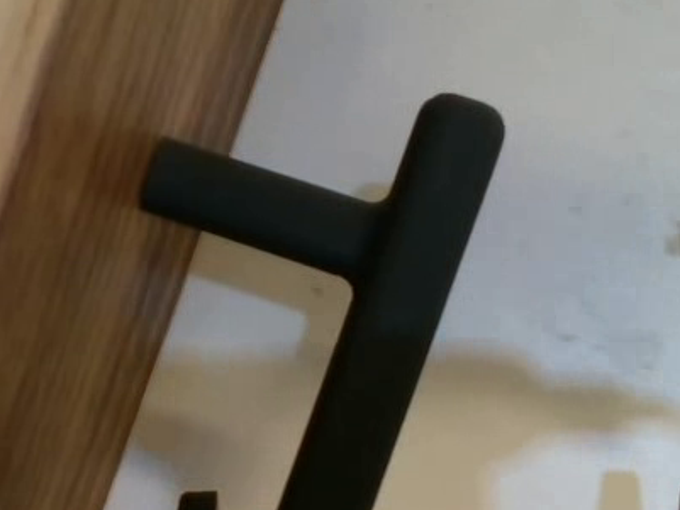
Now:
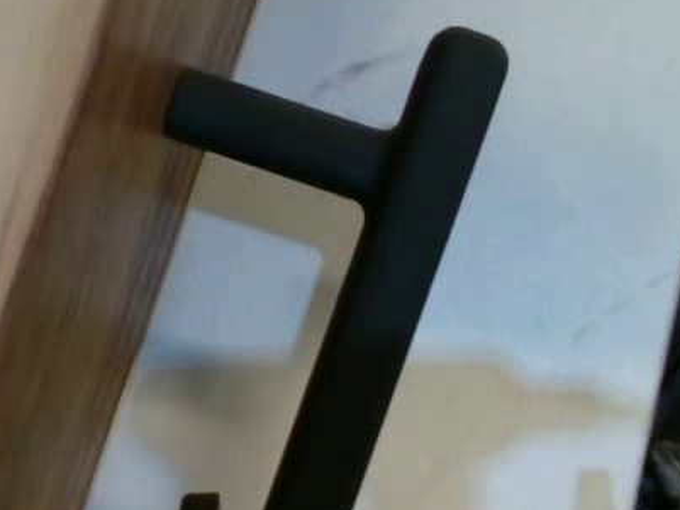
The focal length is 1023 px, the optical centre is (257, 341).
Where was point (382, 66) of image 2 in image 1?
out of view
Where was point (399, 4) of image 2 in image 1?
out of view
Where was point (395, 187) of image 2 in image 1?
moved
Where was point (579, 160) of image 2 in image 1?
out of view
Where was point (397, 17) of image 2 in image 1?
out of view
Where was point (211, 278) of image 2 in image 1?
out of view
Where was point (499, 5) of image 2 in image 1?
out of view
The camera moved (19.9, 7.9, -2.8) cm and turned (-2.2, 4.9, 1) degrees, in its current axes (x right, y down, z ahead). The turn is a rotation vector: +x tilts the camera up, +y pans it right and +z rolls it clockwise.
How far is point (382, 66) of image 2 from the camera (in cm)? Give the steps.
In image 1: out of view, so can't triangulate
Estimated depth ≈ 25.0 cm
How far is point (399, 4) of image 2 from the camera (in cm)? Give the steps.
In image 1: out of view, so can't triangulate
Estimated depth ≈ 25.0 cm
